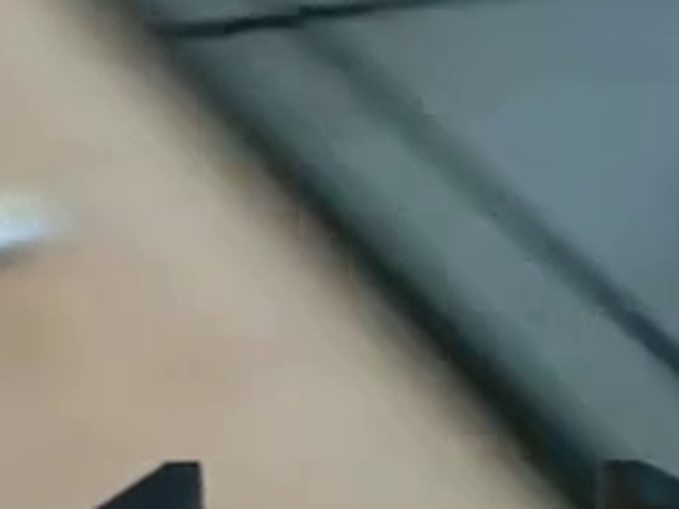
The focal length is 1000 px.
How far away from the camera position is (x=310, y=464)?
317 mm

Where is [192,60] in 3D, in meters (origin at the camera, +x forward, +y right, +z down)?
(0.482, -0.070, -0.092)

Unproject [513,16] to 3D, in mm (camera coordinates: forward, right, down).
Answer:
(2532, 427, -581)

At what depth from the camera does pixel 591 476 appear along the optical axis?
331mm

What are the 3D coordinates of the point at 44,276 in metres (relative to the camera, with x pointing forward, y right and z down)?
(0.355, -0.106, 0.008)

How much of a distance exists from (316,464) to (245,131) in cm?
18.1

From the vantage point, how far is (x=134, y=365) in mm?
333

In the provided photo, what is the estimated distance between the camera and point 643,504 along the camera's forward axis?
0.094 metres

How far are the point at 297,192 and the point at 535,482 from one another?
0.160 metres

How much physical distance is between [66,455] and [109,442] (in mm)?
14

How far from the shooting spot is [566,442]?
34.2 cm

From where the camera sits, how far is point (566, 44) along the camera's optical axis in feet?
8.134

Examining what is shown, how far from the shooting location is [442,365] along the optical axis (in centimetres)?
36.2

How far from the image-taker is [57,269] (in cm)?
35.9

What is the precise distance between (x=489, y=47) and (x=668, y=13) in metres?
0.649

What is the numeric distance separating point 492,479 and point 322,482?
0.058 m

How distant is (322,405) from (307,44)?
195.3 centimetres

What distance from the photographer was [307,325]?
36.4cm
